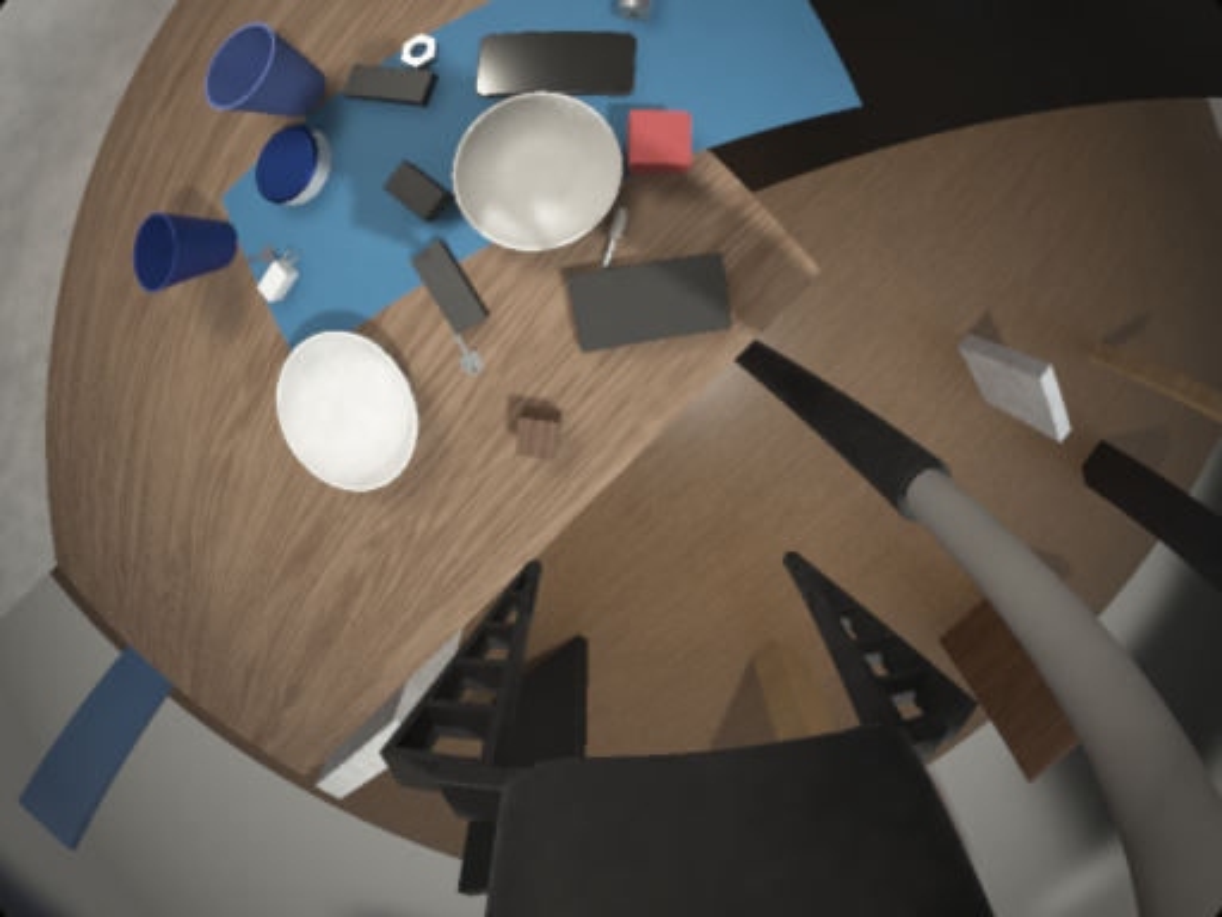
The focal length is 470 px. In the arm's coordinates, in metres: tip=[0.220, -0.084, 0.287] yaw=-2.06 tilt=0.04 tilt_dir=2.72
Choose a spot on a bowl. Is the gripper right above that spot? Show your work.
Bowl: at (538, 170)
Spot straight below the gripper: (625, 365)
Gap right in the picture ~ -0.080 m
Gap up in the picture ~ 0.192 m
Picture right, in the arm's axes = (cos(yaw), sin(yaw)) = (cos(-2.06), sin(-2.06)) = (-0.470, -0.883)
Picture up, in the arm's axes = (-sin(yaw), cos(yaw)) = (0.883, -0.470)
Move = gap right * picture right + gap up * picture up = -0.080 * (-0.470, -0.883) + 0.192 * (0.883, -0.470) = (0.207, -0.020) m
Goal = tip + move = (0.220, -0.084) + (0.207, -0.020) = (0.427, -0.104) m
Length of the move = sqrt(0.207**2 + (-0.020)**2) = 0.208 m
Lined up (within 0.02 m)? 0.208 >= 0.02, so no
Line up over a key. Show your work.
Key: at (468, 359)
Spot straight below the gripper: (625, 365)
Gap right in the picture ~ -0.156 m
Gap up in the picture ~ 0.011 m
Picture right, in the arm's axes = (cos(yaw), sin(yaw)) = (cos(-2.06), sin(-2.06)) = (-0.470, -0.883)
Picture up, in the arm's axes = (-sin(yaw), cos(yaw)) = (0.883, -0.470)
Move = gap right * picture right + gap up * picture up = -0.156 * (-0.470, -0.883) + 0.011 * (0.883, -0.470) = (0.083, 0.133) m
Goal = tip + move = (0.220, -0.084) + (0.083, 0.133) = (0.303, 0.049) m
Length of the move = sqrt(0.083**2 + 0.133**2) = 0.157 m
Lined up to begin with (within 0.02 m)? 0.157 >= 0.02, so no
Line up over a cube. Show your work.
Cube: at (538, 433)
Spot straight below the gripper: (625, 365)
Gap right in the picture ~ -0.084 m
Gap up in the picture ~ -0.056 m
Picture right, in the arm's axes = (cos(yaw), sin(yaw)) = (cos(-2.06), sin(-2.06)) = (-0.470, -0.883)
Picture up, in the arm's axes = (-sin(yaw), cos(yaw)) = (0.883, -0.470)
Move = gap right * picture right + gap up * picture up = -0.084 * (-0.470, -0.883) + (-0.056) * (0.883, -0.470) = (-0.010, 0.100) m
Goal = tip + move = (0.220, -0.084) + (-0.010, 0.100) = (0.210, 0.016) m
Length of the move = sqrt((-0.010)**2 + 0.100**2) = 0.100 m
Lined up to begin with (within 0.02 m)? 0.100 >= 0.02, so no
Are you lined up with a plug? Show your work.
Plug: at (614, 232)
Spot straight below the gripper: (625, 365)
Gap right in the picture ~ -0.010 m
Gap up in the picture ~ 0.129 m
Picture right, in the arm's axes = (cos(yaw), sin(yaw)) = (cos(-2.06), sin(-2.06)) = (-0.470, -0.883)
Picture up, in the arm's axes = (-sin(yaw), cos(yaw)) = (0.883, -0.470)
Move = gap right * picture right + gap up * picture up = -0.010 * (-0.470, -0.883) + 0.129 * (0.883, -0.470) = (0.119, -0.052) m
Goal = tip + move = (0.220, -0.084) + (0.119, -0.052) = (0.339, -0.136) m
Length of the move = sqrt(0.119**2 + (-0.052)**2) = 0.130 m
Lined up (within 0.02 m)? 0.130 >= 0.02, so no
